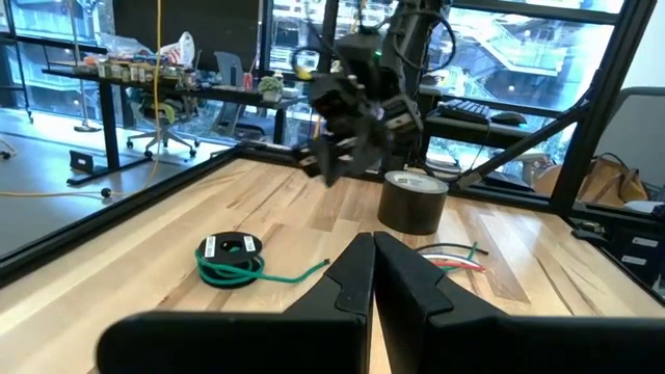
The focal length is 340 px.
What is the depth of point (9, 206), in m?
2.095
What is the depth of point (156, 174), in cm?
293.9
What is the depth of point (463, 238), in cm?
55.3
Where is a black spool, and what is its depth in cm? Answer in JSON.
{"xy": [215, 250], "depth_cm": 36.7}
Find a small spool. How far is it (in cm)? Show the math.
Location: (414, 192)
Edge pixels: (382, 196), (441, 210)
Size in the image = sqrt((441 - 382)**2 + (210 - 196)**2) = 61 px
Real size ~ 9.7 cm
Distance = focal length * real size / size in the image = 340 * 9.7 / 61 = 54.1 cm
